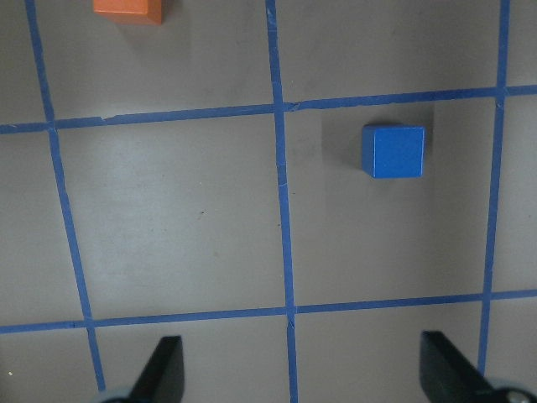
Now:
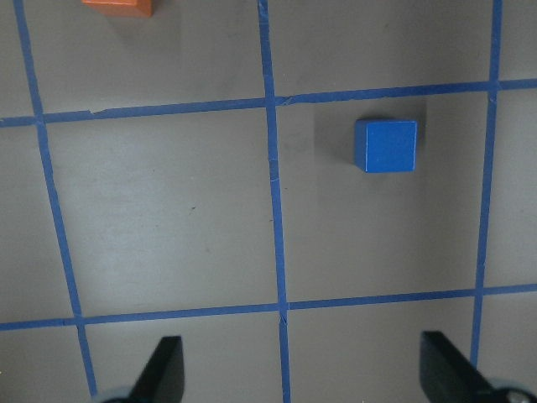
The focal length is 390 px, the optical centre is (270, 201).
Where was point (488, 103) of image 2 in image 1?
[496, 109]
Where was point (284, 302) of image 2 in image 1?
[291, 306]
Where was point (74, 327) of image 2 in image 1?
[84, 329]
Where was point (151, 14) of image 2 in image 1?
[161, 22]
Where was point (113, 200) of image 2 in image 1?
[123, 204]
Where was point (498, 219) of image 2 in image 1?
[506, 224]
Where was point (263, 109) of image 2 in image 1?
[272, 115]
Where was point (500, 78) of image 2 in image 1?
[508, 84]
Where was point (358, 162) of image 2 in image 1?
[366, 168]
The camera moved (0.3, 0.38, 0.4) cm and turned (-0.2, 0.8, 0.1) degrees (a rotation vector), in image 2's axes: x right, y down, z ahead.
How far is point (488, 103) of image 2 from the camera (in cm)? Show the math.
Same point in image 1: (496, 109)
Lens distortion: small
Without the rotation = (496, 109) rotated by (0.2, -0.8, -0.1) degrees = (489, 108)
Disparity in y = 108 - 103 = 5 px, too small to triangulate
Depth ≈ 41.7 cm
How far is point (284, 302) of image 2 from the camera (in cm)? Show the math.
Same point in image 1: (291, 306)
Lens distortion: small
Without the rotation = (291, 306) rotated by (0.2, -0.8, -0.1) degrees = (286, 304)
Disparity in x = 286 - 284 = 2 px, too small to triangulate
Depth ≈ 46.9 cm
